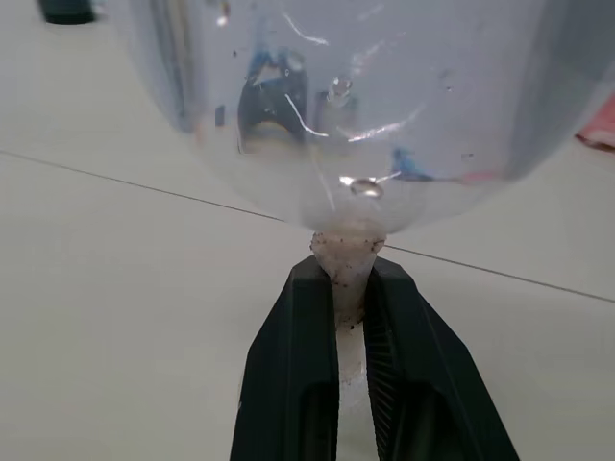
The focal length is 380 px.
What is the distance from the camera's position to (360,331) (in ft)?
0.300

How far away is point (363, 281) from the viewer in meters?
0.084

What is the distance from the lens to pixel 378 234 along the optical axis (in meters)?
0.078

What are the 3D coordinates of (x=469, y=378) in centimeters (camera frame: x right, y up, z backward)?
(2.7, -2.4, -6.2)

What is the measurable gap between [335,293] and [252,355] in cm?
2.5

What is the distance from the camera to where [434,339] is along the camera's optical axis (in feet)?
0.219

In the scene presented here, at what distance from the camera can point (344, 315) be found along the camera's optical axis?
0.286 feet

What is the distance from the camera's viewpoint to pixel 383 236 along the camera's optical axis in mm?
81

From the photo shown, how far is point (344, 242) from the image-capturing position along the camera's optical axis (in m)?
0.076

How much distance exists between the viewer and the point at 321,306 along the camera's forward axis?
7.1cm

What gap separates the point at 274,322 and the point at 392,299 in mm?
23

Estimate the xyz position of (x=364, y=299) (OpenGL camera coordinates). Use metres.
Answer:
(0.013, -0.015, -0.086)

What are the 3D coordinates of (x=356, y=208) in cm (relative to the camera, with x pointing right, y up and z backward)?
(1.0, 0.4, -7.4)

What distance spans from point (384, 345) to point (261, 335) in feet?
0.074

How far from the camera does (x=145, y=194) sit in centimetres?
24.8
